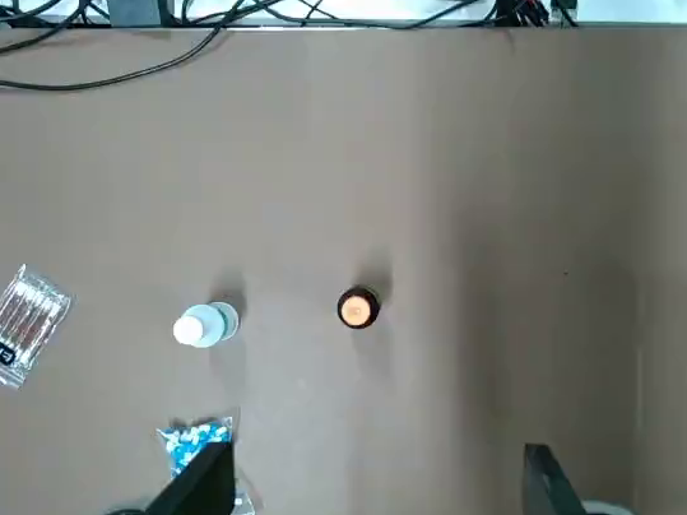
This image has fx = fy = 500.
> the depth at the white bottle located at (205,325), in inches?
20.0 in.
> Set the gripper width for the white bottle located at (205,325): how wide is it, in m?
Somewhere near 0.043 m.
